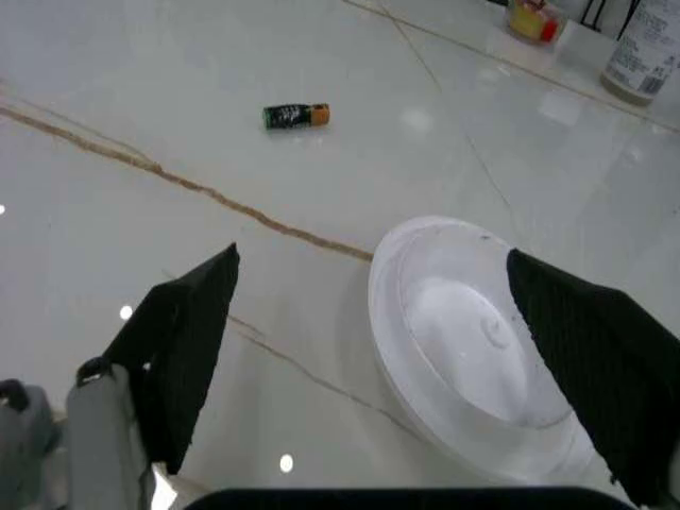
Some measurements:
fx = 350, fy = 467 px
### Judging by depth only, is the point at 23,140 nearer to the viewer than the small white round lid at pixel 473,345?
Nope

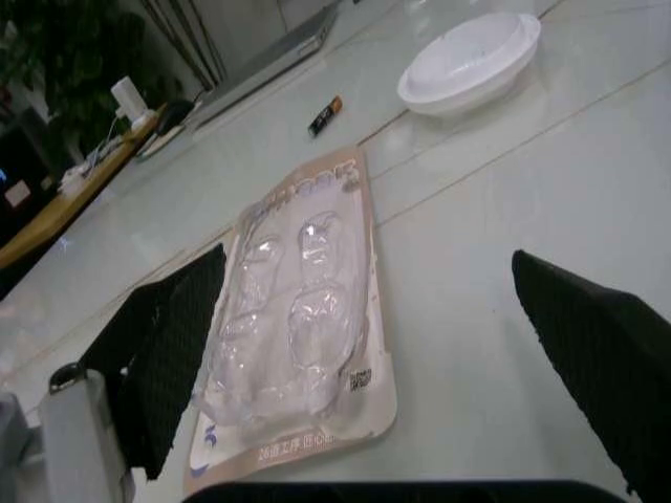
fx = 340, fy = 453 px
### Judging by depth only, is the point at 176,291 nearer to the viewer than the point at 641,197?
Yep

